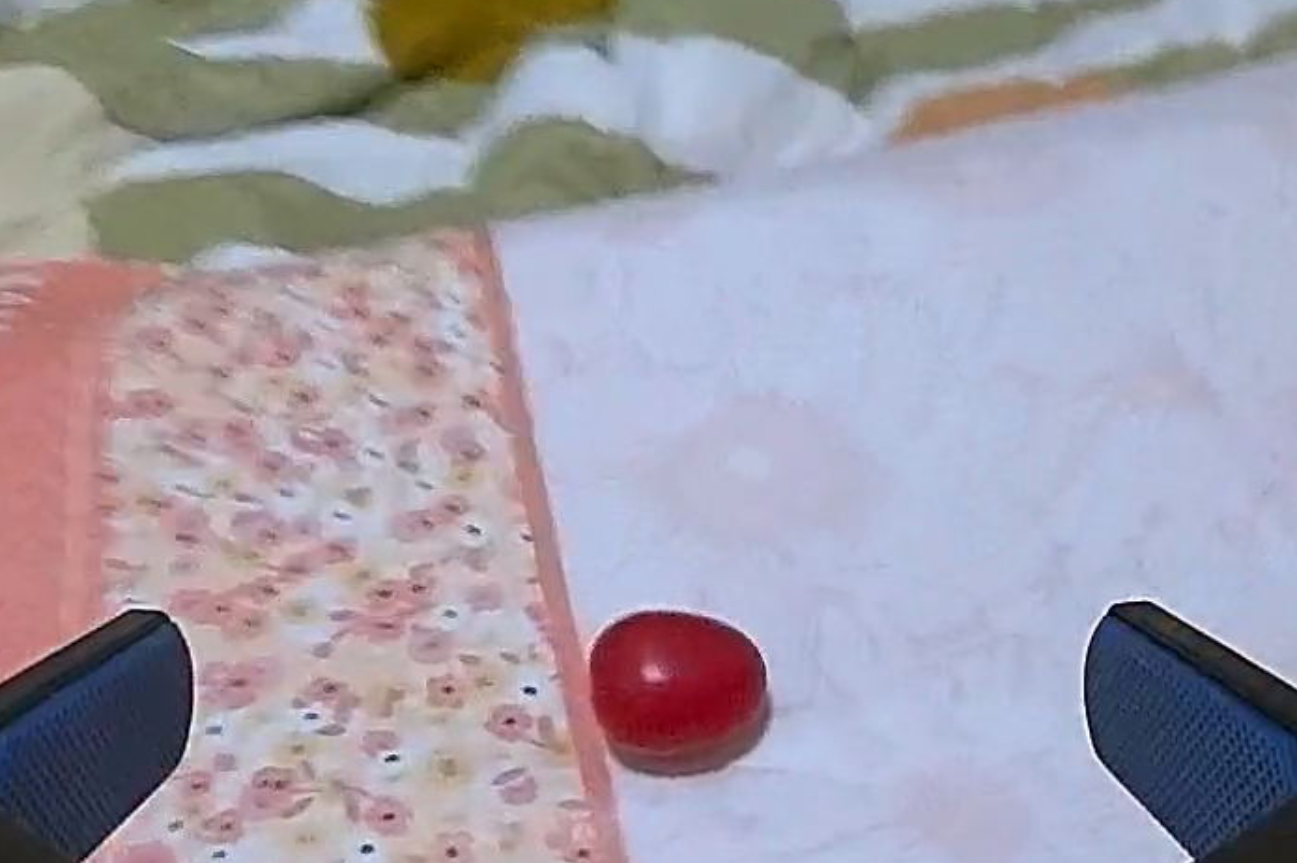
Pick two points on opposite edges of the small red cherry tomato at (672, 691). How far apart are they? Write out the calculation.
Actual size ≈ 3.6 cm
Endpoints: (589, 700), (769, 682)
Size in the image = √((769 − 589)² + (700 − 682)²) = 181 px
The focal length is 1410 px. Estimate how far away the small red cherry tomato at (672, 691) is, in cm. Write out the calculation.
Depth = focal length × actual size ÷ size in the image = 1410 × 3.6 ÷ 181 = 28.0 cm
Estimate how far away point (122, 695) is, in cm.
12.3
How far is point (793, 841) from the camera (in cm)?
26.0
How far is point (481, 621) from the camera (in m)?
0.300
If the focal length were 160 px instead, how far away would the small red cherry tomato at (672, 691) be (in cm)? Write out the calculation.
Depth = focal length × actual size ÷ size in the image = 160 × 3.6 ÷ 181 = 3.2 cm
